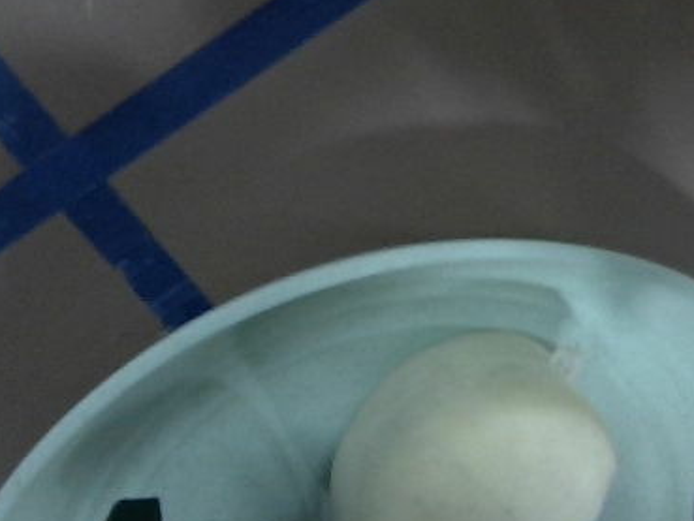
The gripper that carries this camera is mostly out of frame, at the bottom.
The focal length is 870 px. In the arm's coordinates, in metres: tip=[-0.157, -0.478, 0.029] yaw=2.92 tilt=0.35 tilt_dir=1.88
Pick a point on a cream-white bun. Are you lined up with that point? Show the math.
Cream-white bun: pixel (473, 474)
Spot straight below the gripper: (422, 516)
Gap right in the picture ≈ 0.009 m
Gap up in the picture ≈ 0.011 m
Picture right, in the arm's axes = (cos(yaw), sin(yaw)) = (cos(2.92), sin(2.92)) = (-0.976, 0.220)
Picture up, in the arm's axes = (-sin(yaw), cos(yaw)) = (-0.220, -0.976)
Move = gap right * picture right + gap up * picture up = 0.009 * (-0.976, 0.220) + 0.011 * (-0.220, -0.976) = (-0.011, -0.009) m
Target = tip + move = (-0.157, -0.478) + (-0.011, -0.009) = (-0.168, -0.487) m
Length of the move = sqrt((-0.011)^2 + (-0.009)^2) = 0.014 m
Lined up (within 0.02 m)? 0.014 < 0.02, so yes
